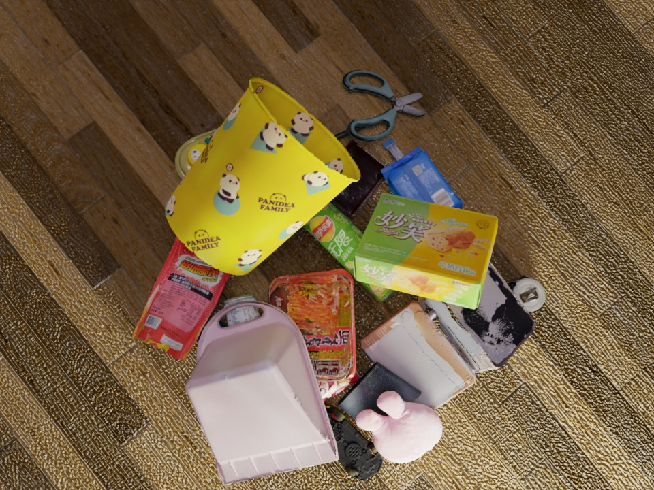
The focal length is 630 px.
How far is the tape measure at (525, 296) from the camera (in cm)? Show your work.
Opposite edges: (519, 278), (539, 309)
Real span ≈ 6.6 cm
Span in the image = sqrt((539 - 519)^2 + (309 - 278)^2) = 37 px
Depth = focal length * real span / span in the image = 630 * 6.6 / 37 = 112.4 cm
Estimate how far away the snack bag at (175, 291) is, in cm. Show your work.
Opposite edges: (201, 260), (157, 348)
Real span ≈ 17.4 cm
Span in the image = sqrt((201 - 157)^2 + (348 - 260)^2) = 98 px
Depth = focal length * real span / span in the image = 630 * 17.4 / 98 = 111.9 cm
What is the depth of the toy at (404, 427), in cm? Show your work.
Opposite edges: (380, 394), (426, 452)
Real span ≈ 12.6 cm
Span in the image = sqrt((426 - 380)^2 + (452 - 394)^2) = 74 px
Depth = focal length * real span / span in the image = 630 * 12.6 / 74 = 107.3 cm
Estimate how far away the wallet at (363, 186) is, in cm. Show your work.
Opposite edges: (372, 155), (332, 203)
Real span ≈ 11.6 cm
Span in the image = sqrt((372 - 332)^2 + (203 - 155)^2) = 62 px
Depth = focal length * real span / span in the image = 630 * 11.6 / 62 = 117.9 cm
